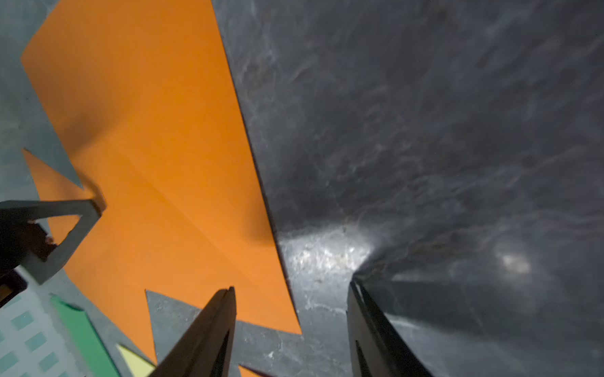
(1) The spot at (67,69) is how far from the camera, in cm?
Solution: around 13.7 centimeters
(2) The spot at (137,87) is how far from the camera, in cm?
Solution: around 11.4 centimeters
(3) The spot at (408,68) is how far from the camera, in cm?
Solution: around 6.5 centimeters
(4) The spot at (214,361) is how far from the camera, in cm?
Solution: around 7.1 centimeters
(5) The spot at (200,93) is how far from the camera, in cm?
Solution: around 9.9 centimeters
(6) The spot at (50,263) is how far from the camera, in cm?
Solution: around 17.9 centimeters
